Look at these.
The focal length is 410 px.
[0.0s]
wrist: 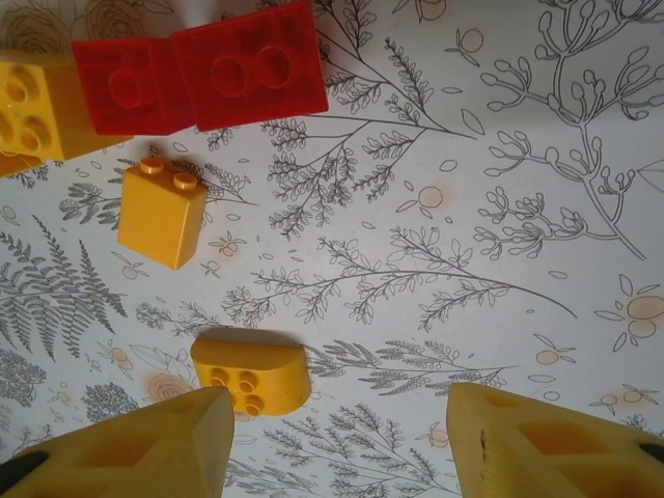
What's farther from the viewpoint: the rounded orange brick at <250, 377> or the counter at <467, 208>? the rounded orange brick
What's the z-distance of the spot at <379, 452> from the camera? Approximately 0.231 m.
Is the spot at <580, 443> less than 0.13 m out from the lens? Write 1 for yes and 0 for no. 1
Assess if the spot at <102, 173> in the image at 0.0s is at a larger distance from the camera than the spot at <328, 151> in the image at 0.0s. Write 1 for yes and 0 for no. 1
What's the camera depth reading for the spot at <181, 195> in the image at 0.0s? 0.167 m, roughly.
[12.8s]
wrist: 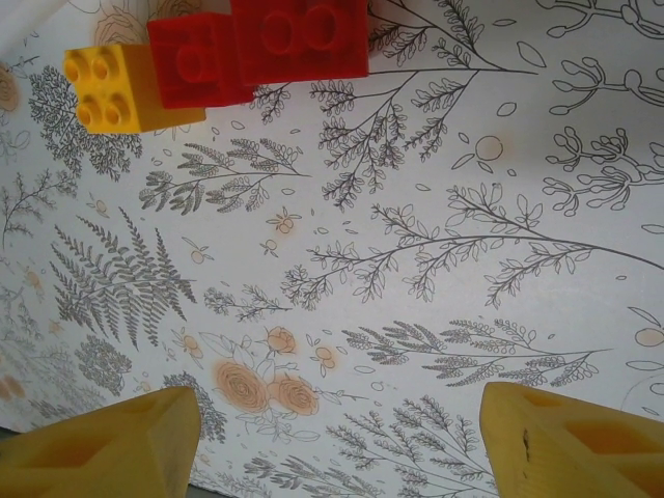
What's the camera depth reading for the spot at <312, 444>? Approximately 0.249 m.
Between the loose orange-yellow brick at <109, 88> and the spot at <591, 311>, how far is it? Around 0.201 m, point to point.
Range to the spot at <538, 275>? 0.153 m, roughly.
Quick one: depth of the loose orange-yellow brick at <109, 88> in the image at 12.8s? About 0.153 m.
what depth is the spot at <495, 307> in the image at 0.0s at I'd estimate 0.171 m.
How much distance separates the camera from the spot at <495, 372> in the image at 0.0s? The depth is 0.187 m.
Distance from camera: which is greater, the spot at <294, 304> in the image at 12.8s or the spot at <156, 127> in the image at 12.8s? Looks like the spot at <294, 304> in the image at 12.8s.
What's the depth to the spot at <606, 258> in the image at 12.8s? Approximately 0.141 m.
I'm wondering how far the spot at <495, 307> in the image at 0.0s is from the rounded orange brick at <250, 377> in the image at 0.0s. It's about 0.120 m.
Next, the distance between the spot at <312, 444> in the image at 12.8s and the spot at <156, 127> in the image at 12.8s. I'd say 0.200 m.
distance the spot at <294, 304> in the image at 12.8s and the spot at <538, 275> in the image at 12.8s Just about 0.115 m.
